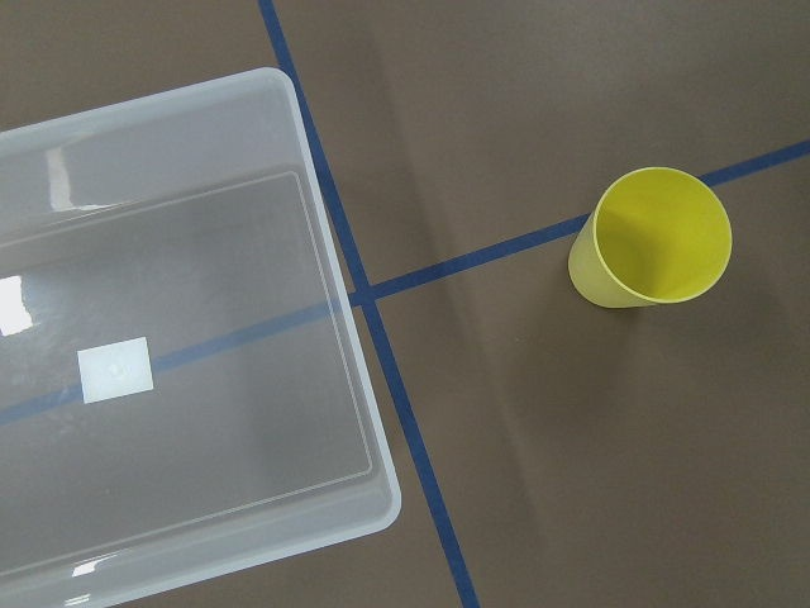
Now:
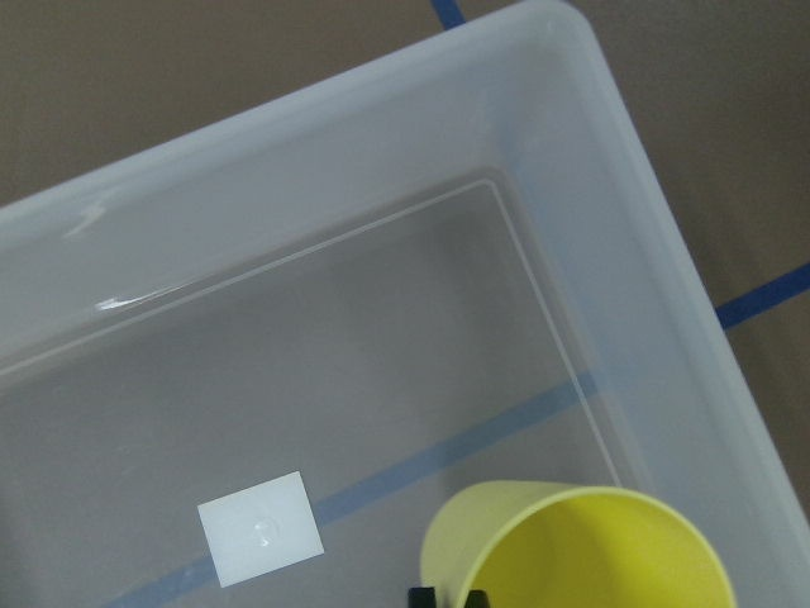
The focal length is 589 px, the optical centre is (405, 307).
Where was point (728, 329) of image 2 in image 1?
[430, 282]
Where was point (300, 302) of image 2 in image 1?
[164, 232]
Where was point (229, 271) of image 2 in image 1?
[122, 209]
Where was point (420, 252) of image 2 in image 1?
[245, 211]
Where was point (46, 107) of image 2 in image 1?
[22, 92]
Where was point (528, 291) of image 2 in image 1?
[309, 243]
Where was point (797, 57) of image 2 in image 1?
[502, 120]
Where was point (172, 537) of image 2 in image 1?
[58, 369]
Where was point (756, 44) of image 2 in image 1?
[477, 110]
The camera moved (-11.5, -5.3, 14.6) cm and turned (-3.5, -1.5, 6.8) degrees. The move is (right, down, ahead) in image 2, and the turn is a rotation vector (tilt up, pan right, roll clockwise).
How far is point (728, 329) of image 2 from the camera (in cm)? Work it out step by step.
Match in image 1: (430, 282)
Lens distortion: small
With the camera's turn undone = (430, 282) rotated by (3.5, 1.5, -6.8) degrees = (440, 242)
Parallax in x = 440 − 728 = -288 px
Pixels from centre = 440 − 405 = 35 px
Depth = (focal length × move right − pixels from centre × move ahead) / parallax = (589 × (-11.5) − 35 × 14.6) / (-288) = (-6773.5 − 511) / (-288) = -7284.5 / (-288) = 25.3 cm
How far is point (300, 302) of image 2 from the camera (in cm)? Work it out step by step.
Match in image 1: (164, 232)
Lens distortion: small
With the camera's turn undone = (164, 232) rotated by (3.5, 1.5, -6.8) degrees = (171, 224)
Parallax in x = 171 − 300 = -129 px
Pixels from centre = 171 − 405 = -234 px
Depth = (focal length × move right − pixels from centre × move ahead) / parallax = (589 × (-11.5) − (-234) × 14.6) / (-129) = (-6773.5 − (-3416.4)) / (-129) = -3357.1 / (-129) = 26.0 cm
